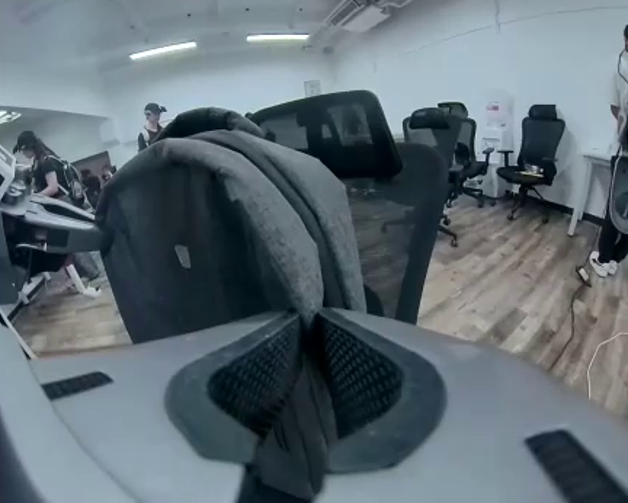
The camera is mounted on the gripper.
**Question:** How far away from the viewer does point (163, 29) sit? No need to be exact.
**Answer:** 2.3 meters or so.

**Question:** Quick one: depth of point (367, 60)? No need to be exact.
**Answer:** Approximately 3.5 meters.

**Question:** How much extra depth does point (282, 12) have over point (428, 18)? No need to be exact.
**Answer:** I'd say 0.8 meters.

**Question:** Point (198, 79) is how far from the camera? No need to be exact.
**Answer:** About 3.7 meters from the camera.

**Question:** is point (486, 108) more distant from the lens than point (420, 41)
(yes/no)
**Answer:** no

